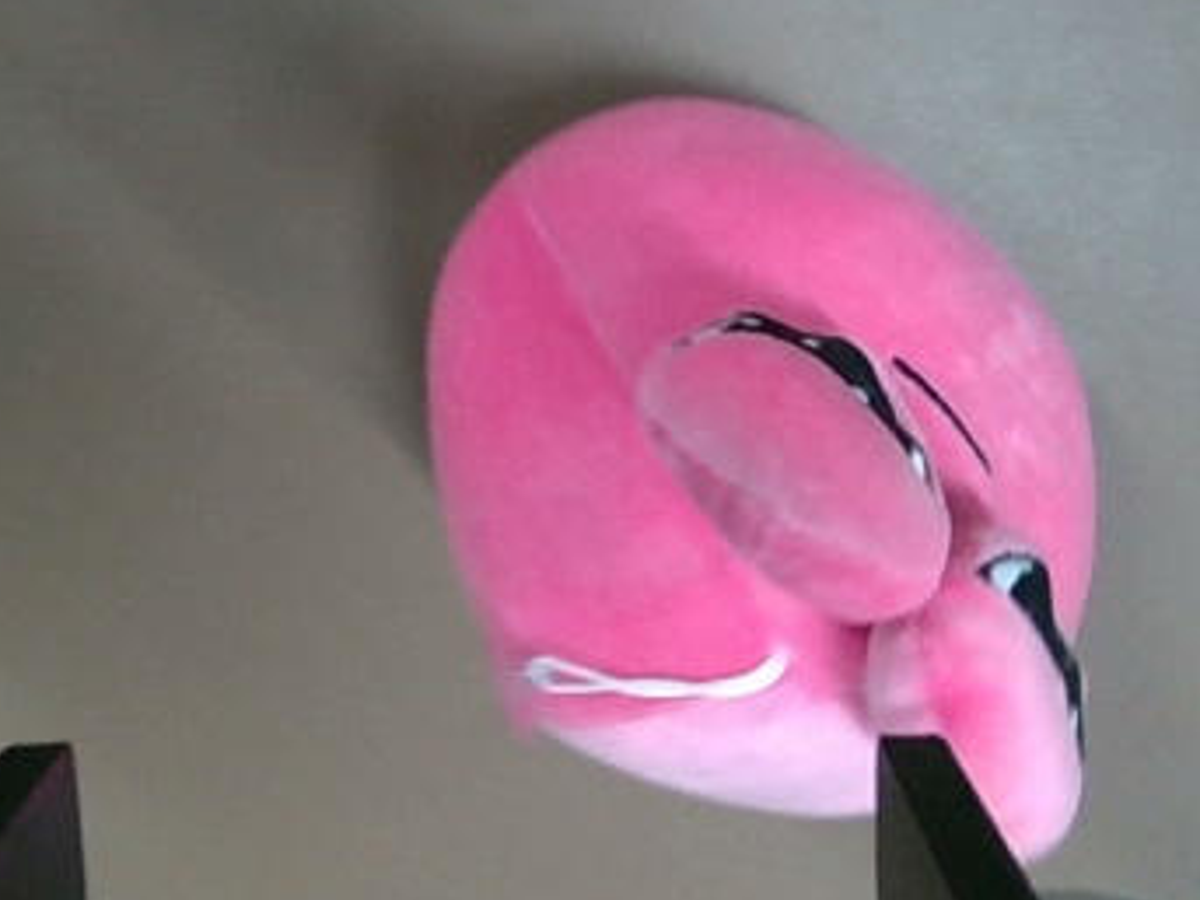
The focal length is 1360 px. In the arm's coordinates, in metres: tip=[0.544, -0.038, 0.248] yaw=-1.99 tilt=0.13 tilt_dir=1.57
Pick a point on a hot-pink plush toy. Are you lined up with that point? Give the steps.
Hot-pink plush toy: at (757, 418)
Spot straight below the gripper: (575, 469)
Offset right in the picture ≈ 0.034 m
Offset up in the picture ≈ 0.026 m
Picture right, in the arm's axes = (cos(yaw), sin(yaw)) = (cos(-1.99), sin(-1.99)) = (-0.407, -0.913)
Picture up, in the arm's axes = (-sin(yaw), cos(yaw)) = (0.913, -0.407)
Move = offset right × picture right + offset up × picture up = 0.034 × (-0.407, -0.913) + 0.026 × (0.913, -0.407) = (0.010, -0.042) m
New position = tip + move = (0.544, -0.038) + (0.010, -0.042) = (0.554, -0.080) m
Length of the move = √(0.010² + (-0.042)²) = 0.043 m
Lined up (within 0.02 m)? 0.043 ≥ 0.02, so no
